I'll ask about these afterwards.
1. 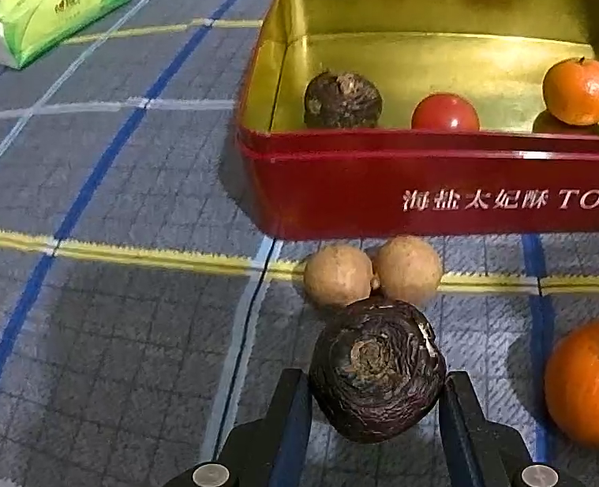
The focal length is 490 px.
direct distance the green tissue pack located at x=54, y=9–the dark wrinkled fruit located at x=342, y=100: 30.7 centimeters.
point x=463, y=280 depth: 17.3 centimeters.
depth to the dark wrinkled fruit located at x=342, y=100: 21.6 centimeters.
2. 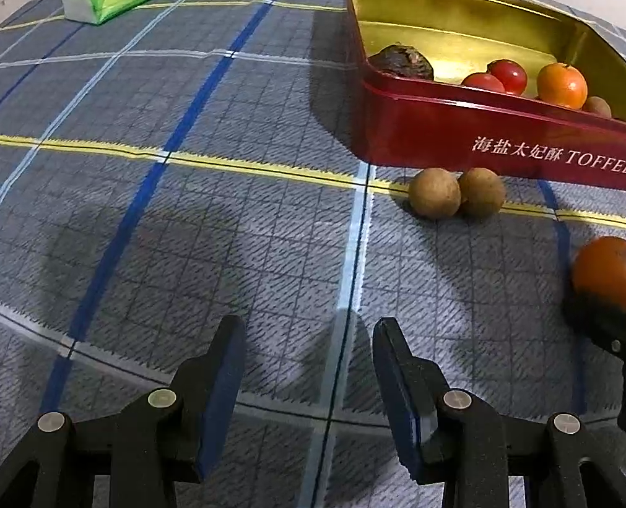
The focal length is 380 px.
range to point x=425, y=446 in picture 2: 7.0 centimeters.
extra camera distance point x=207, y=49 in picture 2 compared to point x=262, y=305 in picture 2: 10.3 centimeters.
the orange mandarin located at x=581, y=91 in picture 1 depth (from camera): 20.4 centimeters.
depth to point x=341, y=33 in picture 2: 26.8 centimeters.
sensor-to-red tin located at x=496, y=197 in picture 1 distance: 16.9 centimeters.
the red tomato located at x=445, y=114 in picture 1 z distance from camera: 19.8 centimeters.
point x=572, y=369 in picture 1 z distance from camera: 11.8 centimeters.
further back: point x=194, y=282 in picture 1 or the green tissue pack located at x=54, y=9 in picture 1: The green tissue pack located at x=54, y=9 in picture 1.
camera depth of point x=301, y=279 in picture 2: 15.3 centimeters.
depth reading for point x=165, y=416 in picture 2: 7.1 centimeters.
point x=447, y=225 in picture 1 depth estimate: 18.2 centimeters.
